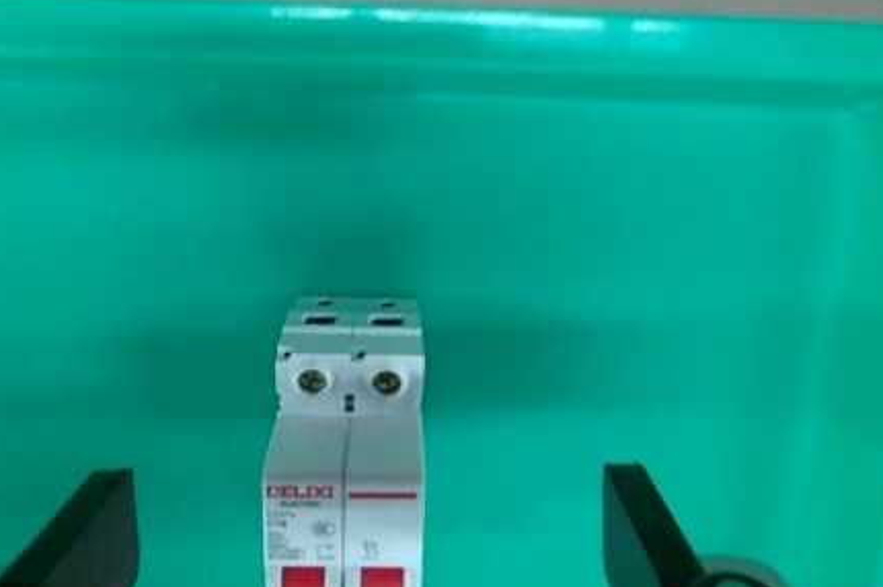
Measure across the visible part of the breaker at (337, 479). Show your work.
True span ≈ 3.5 cm
Endpoints: (263, 479), (424, 479)
Span in pixels = 424 − 263 = 161 px
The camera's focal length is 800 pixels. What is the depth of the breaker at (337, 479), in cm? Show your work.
Distance from the camera = focal length × true span / span in pixels = 800 × 3.5 / 161 = 17.4 cm
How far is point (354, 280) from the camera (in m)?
0.230
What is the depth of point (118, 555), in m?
0.140
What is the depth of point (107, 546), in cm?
13.6
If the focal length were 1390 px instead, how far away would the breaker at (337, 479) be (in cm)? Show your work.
Distance from the camera = focal length × true span / span in pixels = 1390 × 3.5 / 161 = 30.2 cm
